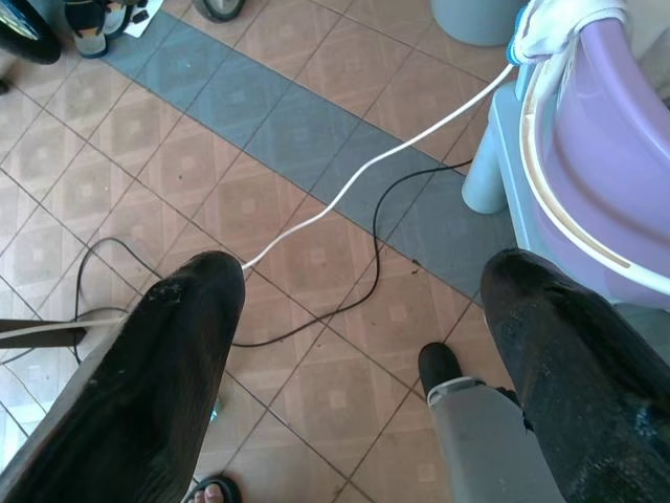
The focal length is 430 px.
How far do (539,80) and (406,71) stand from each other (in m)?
0.661

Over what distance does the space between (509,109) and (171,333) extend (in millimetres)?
533

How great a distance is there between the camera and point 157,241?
0.945 meters

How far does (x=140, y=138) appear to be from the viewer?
3.323 ft

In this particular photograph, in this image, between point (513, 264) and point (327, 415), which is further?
point (327, 415)

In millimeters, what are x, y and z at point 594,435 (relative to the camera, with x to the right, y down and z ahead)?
(37, 27, 61)

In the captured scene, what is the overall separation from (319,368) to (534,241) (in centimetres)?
53.0

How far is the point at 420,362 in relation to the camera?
759 mm

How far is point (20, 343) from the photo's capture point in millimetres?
788

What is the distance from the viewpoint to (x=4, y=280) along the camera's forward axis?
1019mm

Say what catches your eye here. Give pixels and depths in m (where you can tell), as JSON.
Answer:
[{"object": "terracotta tiled floor", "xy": [315, 263], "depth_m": 0.855}, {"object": "white cable", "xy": [359, 171]}]

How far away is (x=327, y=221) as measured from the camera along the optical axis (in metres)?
0.869

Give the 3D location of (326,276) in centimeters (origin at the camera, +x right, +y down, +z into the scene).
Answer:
(-2.4, 5.2, 84.4)

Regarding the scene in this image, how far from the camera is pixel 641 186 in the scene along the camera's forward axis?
21.1 cm

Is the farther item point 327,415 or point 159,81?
point 159,81

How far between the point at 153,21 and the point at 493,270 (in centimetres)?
125.3

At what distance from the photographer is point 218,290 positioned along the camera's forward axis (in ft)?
0.279

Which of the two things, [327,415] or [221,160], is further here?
[221,160]
